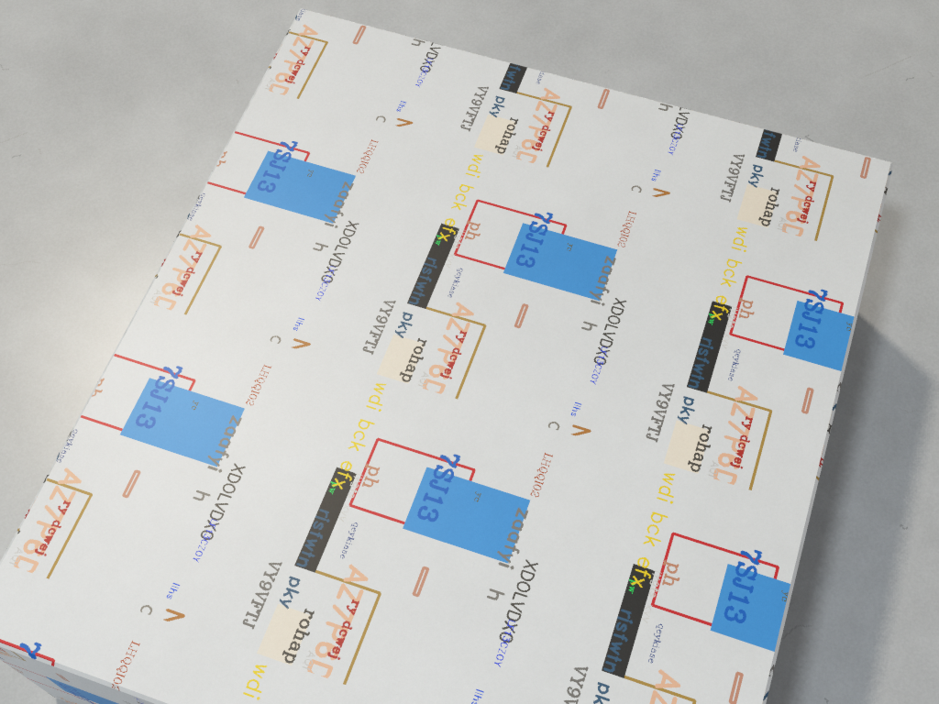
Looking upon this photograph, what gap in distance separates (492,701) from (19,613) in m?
0.100

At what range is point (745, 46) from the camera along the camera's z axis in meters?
0.407

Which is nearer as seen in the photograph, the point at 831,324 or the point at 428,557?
the point at 428,557

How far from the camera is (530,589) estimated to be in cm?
25.8

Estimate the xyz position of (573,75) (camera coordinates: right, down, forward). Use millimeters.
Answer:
(34, -89, 402)

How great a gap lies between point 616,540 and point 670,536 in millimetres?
12

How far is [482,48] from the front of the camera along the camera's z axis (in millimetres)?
408

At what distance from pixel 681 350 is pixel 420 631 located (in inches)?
3.43

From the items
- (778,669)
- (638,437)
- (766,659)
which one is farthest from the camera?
(778,669)

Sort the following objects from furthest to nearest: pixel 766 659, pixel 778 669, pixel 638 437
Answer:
pixel 778 669, pixel 638 437, pixel 766 659

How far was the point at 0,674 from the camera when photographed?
31.5cm

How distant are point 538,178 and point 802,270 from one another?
0.067 metres

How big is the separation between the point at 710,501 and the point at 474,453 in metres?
0.052

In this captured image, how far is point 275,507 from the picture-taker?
268 millimetres

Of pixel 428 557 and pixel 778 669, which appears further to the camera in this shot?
pixel 778 669

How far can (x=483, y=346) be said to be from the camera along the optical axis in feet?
0.935

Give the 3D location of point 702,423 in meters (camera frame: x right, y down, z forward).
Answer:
(0.052, 0.016, 0.275)

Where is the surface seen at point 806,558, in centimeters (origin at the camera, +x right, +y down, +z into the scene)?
(8.8, 5.4, 32.6)

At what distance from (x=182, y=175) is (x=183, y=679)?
0.184 m

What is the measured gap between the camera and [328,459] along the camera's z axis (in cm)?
27.3

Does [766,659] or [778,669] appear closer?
[766,659]

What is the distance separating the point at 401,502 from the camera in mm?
268

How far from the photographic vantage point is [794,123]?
15.43 inches
